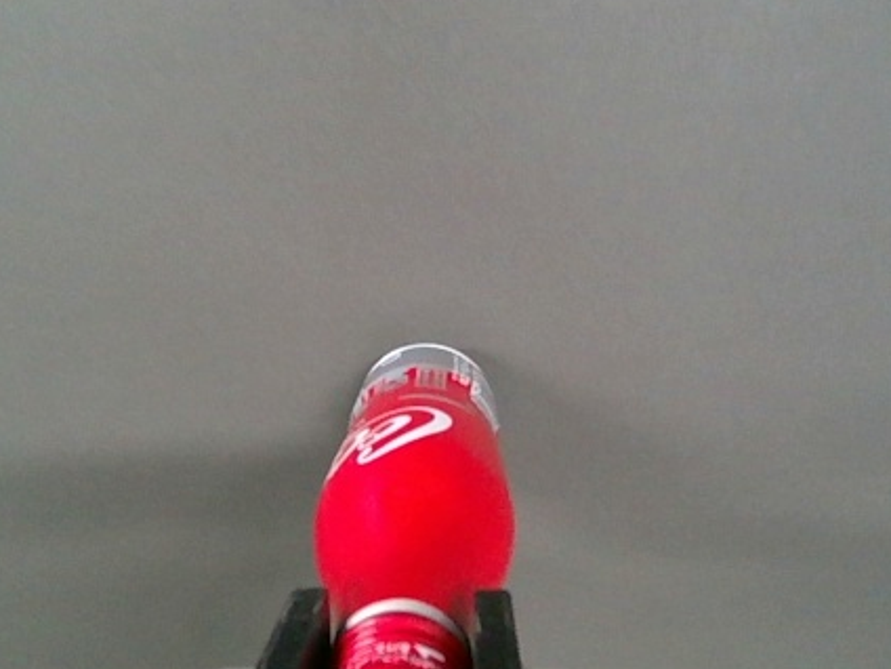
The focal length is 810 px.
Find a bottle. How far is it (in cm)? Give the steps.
Pixel: (415, 522)
Opposite edges: (320, 573), (505, 573)
Size in the image = 505 - 320 = 185 px
Real size ≈ 4.2 cm
Distance = focal length * real size / size in the image = 810 * 4.2 / 185 = 18.4 cm
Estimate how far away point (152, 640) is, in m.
0.36
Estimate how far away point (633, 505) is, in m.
0.35
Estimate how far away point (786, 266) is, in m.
0.32
